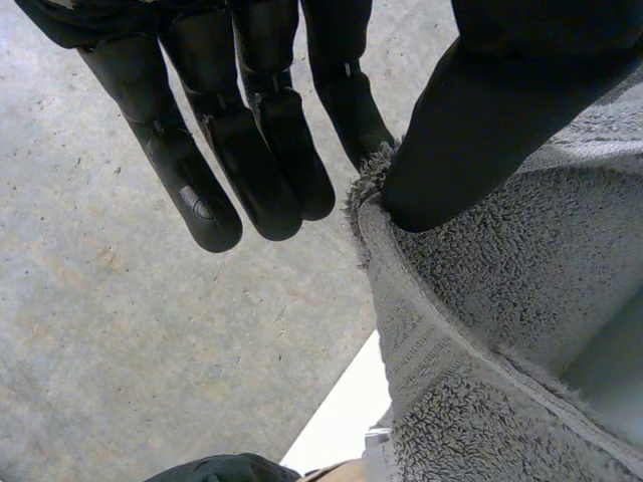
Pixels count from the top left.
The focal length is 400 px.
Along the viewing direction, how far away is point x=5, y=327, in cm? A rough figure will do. I'd estimate 57 cm.
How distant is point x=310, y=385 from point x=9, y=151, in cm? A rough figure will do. I'd say 59 cm.
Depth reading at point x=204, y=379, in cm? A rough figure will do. That's 61 cm.
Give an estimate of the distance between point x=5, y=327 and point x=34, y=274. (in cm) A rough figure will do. Approximately 8 cm.
